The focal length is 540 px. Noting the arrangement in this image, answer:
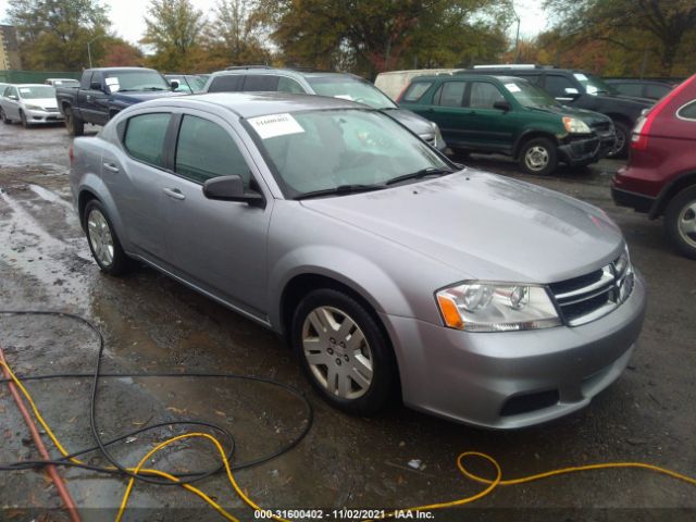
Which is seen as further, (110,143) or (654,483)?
(110,143)

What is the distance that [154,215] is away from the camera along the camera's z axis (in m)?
3.91

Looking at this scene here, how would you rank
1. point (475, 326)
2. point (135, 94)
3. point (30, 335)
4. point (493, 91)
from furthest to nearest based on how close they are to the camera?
point (135, 94) → point (493, 91) → point (30, 335) → point (475, 326)

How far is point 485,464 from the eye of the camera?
8.56 ft

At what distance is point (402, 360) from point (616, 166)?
9566 millimetres

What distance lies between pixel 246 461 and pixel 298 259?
40.9 inches

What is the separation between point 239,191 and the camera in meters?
3.06

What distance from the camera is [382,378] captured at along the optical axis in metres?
2.66

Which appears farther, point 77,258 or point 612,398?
point 77,258

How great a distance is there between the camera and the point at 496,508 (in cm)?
236

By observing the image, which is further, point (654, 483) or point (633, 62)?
point (633, 62)

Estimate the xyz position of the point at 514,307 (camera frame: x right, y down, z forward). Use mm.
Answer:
(735, 203, 2383)

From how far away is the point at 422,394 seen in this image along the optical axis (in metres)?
2.51

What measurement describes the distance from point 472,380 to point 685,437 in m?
1.32

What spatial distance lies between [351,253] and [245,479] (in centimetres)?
118

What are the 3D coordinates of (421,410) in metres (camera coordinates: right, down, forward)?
(0.35, 0.70, 2.55)

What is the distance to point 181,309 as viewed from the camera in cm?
430

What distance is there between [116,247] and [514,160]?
24.5 feet

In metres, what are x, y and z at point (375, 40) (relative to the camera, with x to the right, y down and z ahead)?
(1.32, -10.48, 25.77)

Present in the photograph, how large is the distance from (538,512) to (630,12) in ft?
83.3

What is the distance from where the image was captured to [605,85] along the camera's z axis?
11.9 m

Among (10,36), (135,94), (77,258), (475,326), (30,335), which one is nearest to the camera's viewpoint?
(475,326)

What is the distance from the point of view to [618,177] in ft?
18.2
